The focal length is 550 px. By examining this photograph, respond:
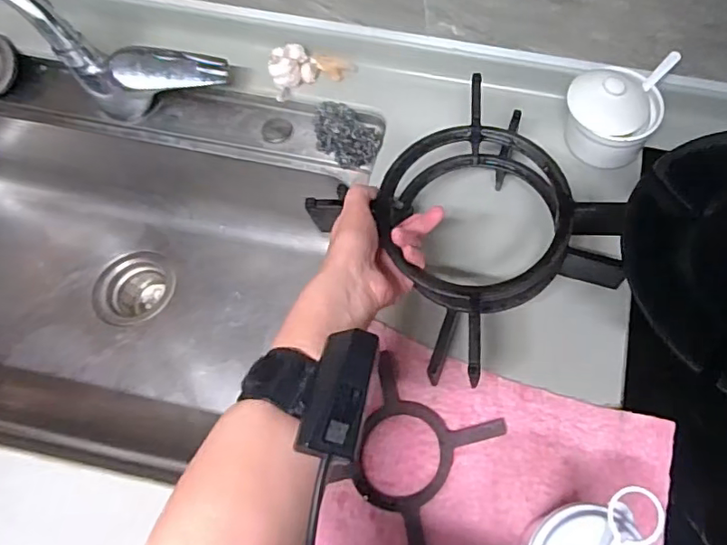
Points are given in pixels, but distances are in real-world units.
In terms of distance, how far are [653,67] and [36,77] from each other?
0.749m

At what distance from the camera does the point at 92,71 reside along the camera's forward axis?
667 mm

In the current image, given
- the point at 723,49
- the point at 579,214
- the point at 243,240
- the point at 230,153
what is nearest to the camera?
the point at 579,214

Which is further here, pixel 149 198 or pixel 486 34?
pixel 149 198

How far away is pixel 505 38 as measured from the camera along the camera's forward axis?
1.854 feet

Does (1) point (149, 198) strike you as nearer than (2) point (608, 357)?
No

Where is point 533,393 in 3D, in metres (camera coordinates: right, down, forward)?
(0.158, 0.110, 0.483)

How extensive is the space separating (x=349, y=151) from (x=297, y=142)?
0.078m

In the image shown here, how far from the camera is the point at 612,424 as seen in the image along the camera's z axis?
45.3 centimetres

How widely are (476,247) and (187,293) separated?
0.441 metres

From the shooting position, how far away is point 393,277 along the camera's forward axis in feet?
1.488

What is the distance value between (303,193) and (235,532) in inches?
21.19

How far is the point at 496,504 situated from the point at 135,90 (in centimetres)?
57.5

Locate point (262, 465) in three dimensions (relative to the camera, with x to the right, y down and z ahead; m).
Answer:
(-0.049, 0.102, 0.316)

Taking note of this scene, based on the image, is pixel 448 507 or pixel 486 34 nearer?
pixel 448 507

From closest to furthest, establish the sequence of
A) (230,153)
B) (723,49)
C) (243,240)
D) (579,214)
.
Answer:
(579,214), (723,49), (230,153), (243,240)

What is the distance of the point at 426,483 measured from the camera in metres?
0.473

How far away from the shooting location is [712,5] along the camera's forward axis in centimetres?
44.7

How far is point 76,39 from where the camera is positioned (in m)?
0.643

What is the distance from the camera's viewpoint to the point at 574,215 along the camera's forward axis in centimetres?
43.7

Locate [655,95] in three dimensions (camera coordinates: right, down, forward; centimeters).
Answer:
(30.1, -18.2, 50.6)

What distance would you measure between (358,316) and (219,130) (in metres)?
0.394

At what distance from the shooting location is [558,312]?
51.5cm
